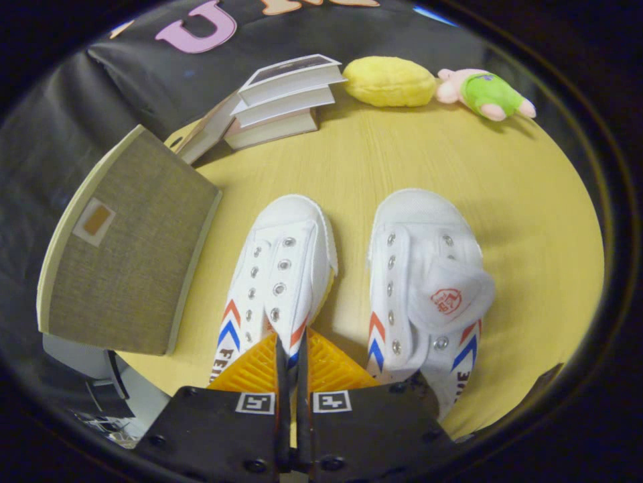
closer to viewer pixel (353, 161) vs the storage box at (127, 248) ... storage box at (127, 248)
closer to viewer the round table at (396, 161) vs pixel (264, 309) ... pixel (264, 309)
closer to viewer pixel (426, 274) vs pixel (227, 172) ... pixel (426, 274)
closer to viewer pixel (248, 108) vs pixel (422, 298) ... pixel (422, 298)
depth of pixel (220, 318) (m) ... 0.209
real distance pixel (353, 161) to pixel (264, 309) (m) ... 0.223
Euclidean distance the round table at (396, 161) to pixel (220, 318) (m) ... 0.292
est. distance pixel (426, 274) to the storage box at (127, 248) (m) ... 0.258
